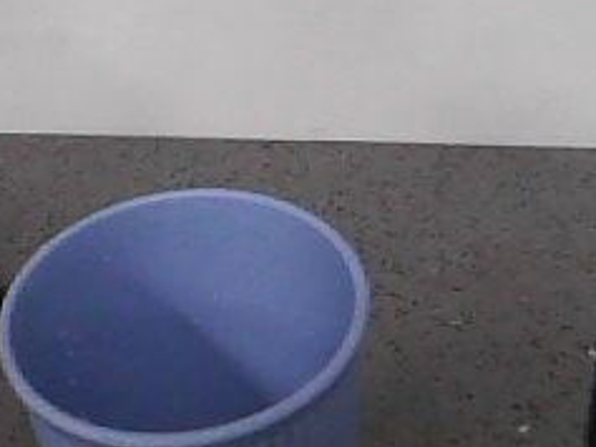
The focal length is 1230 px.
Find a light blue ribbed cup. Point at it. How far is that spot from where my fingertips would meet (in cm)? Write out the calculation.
Where the fingertips would meet: at (190, 398), depth ≈ 11.7 cm
Light blue ribbed cup: at (182, 340), depth ≈ 32.1 cm
Ahead = object depth - fingertip depth = 32.1 - 11.7 = 20.4 cm
Right of the fingertips ≈ -0.1 cm
Down from the fingertips ≈ 4.0 cm
Total distance = sqrt(ahead^2 + right^2 + down^2) = sqrt(20.4^2 + (-0.1)^2 + 4.0^2) = 20.8 cm
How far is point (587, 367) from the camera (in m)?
0.391
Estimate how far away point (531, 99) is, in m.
0.489
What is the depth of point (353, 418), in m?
0.268
